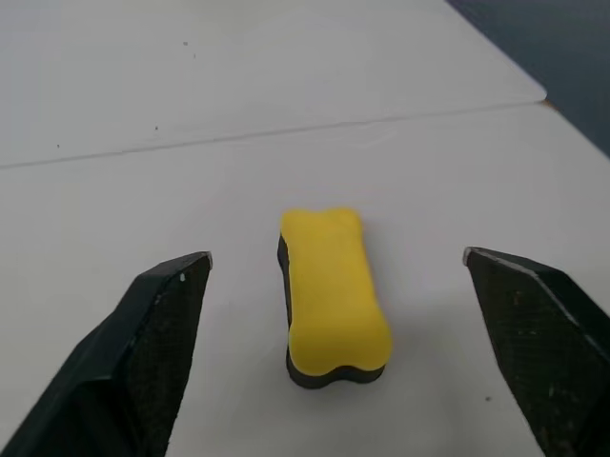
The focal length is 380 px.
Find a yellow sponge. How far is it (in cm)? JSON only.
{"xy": [331, 292], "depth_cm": 14.0}
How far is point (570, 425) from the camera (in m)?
0.063
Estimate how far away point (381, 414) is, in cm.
12.9
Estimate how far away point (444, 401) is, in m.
0.128
